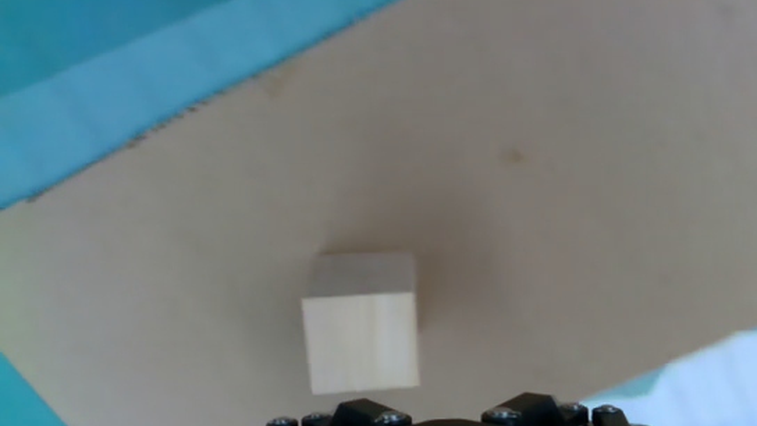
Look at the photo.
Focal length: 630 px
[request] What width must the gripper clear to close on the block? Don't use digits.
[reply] six centimetres
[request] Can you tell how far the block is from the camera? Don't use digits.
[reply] thirty-three centimetres
